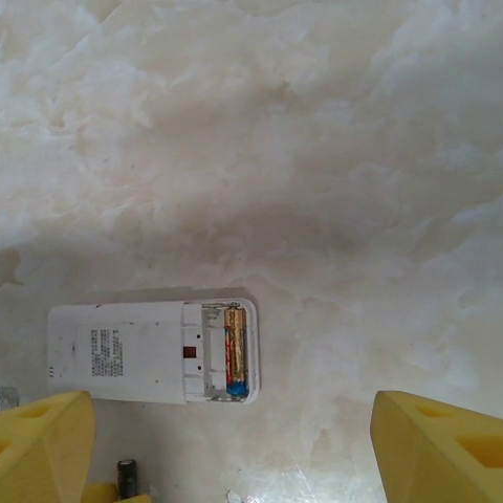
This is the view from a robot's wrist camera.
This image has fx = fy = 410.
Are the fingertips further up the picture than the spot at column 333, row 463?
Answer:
yes
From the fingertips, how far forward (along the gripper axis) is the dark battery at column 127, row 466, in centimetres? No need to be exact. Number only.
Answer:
8
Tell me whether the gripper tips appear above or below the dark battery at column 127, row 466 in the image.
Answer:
above
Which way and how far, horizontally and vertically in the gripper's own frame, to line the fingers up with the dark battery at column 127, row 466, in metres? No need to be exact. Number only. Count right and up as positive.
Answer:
[-0.06, -0.13]
